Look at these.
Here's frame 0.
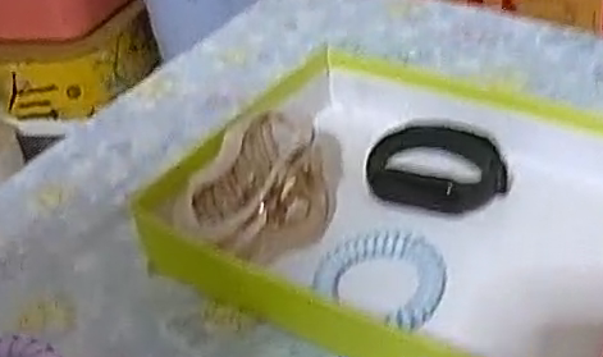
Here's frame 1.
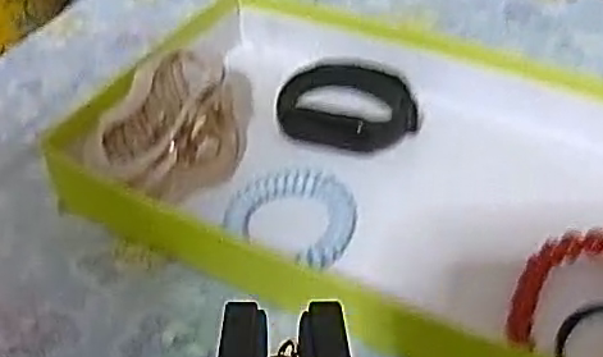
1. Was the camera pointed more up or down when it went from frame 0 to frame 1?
Down
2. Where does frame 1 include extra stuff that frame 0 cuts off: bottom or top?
Bottom
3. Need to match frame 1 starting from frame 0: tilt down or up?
Down
